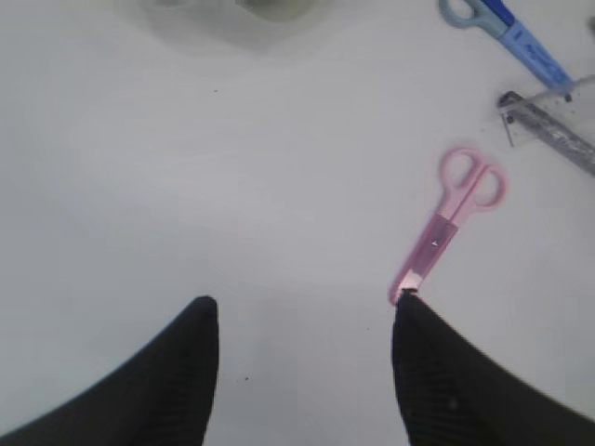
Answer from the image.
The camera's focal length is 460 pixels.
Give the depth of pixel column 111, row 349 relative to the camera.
28 centimetres
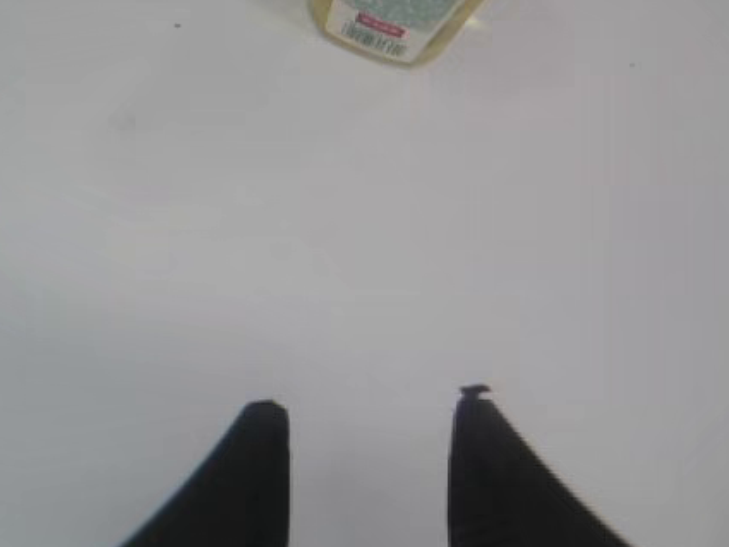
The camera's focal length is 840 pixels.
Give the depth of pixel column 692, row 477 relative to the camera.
35 centimetres
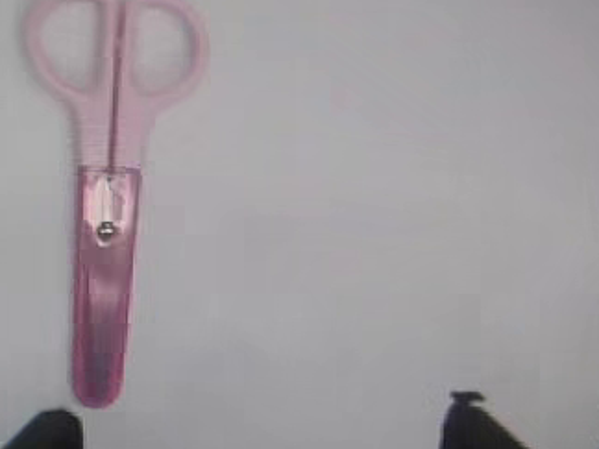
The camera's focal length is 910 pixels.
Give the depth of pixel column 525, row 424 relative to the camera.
29 centimetres
